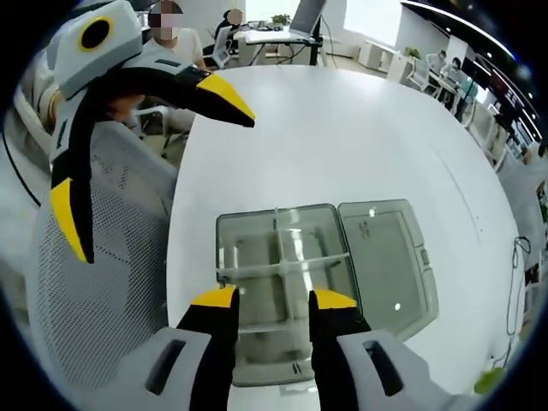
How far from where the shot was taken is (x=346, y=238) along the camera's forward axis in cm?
16.1

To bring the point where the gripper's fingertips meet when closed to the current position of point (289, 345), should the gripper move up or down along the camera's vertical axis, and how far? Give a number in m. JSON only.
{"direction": "down", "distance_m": 0.074}

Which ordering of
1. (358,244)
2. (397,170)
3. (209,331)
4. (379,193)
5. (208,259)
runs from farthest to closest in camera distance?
(397,170) → (379,193) → (208,259) → (358,244) → (209,331)

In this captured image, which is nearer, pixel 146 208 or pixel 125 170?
pixel 125 170

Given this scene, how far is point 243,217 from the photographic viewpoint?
0.547 ft

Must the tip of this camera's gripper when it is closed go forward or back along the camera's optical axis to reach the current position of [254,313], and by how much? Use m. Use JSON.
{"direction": "forward", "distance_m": 0.035}

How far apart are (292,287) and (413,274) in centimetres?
14.1

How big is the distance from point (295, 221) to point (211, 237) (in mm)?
99

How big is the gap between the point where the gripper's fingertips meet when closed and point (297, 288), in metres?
0.056

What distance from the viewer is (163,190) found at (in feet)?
0.763

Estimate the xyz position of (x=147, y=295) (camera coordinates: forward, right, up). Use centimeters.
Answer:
(16.6, -15.8, -10.8)

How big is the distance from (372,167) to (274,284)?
23.1cm

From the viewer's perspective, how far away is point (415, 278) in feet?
0.489

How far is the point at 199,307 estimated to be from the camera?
0.082 metres

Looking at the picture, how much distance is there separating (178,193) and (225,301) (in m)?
0.195

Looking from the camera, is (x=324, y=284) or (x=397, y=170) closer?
(x=324, y=284)

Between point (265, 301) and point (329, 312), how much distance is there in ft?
0.354

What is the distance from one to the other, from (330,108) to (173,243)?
39.2 centimetres

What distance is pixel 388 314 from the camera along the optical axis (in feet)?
0.435

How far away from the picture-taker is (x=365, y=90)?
42.5 centimetres

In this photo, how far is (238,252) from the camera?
19.4 centimetres

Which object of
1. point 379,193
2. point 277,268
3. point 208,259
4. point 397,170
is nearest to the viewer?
point 277,268

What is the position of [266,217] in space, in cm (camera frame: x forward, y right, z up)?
(17.3, -0.8, -0.7)

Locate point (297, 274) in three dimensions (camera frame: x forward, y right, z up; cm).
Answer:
(18.1, 2.4, -6.9)

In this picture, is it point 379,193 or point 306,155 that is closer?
point 379,193

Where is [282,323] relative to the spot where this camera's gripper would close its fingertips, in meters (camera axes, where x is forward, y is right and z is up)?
(0.030, 0.004, -0.052)

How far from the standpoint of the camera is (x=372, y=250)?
166 mm
